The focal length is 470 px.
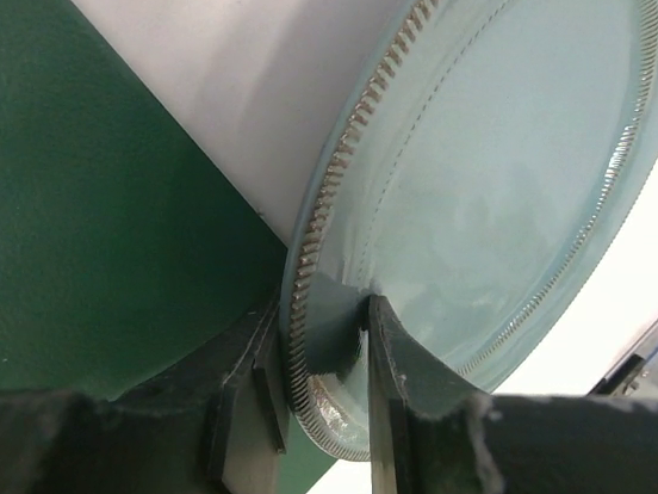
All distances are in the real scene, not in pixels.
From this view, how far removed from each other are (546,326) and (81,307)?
0.216m

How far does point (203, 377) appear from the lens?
3.13 inches

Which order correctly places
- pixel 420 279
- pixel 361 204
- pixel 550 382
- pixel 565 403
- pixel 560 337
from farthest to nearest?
pixel 550 382, pixel 560 337, pixel 420 279, pixel 361 204, pixel 565 403

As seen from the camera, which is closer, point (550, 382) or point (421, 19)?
point (421, 19)

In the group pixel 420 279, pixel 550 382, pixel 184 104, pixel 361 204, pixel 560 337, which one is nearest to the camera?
pixel 184 104

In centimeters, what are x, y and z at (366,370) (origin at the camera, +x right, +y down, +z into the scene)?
(1.3, 4.1, 15.5)

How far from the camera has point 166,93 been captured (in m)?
0.091

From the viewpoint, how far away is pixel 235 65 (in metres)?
0.096

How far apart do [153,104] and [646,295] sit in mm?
426

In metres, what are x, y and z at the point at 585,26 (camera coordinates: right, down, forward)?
(0.086, -0.074, 0.149)

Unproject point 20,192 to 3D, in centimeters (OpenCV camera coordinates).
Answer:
(-5.7, -1.0, 8.4)

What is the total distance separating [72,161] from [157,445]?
63 mm

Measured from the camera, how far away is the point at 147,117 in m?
0.091

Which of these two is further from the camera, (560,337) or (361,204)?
(560,337)

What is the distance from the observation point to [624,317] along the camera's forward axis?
0.369 metres

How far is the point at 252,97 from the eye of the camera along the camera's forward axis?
102 millimetres

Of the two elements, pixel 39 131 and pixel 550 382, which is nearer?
pixel 39 131

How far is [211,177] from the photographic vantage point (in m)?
0.105

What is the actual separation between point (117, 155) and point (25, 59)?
0.85 inches

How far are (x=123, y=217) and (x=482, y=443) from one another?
87 millimetres

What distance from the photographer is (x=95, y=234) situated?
0.096 metres

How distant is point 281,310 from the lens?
11.6 centimetres

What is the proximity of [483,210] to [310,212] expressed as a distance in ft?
0.282
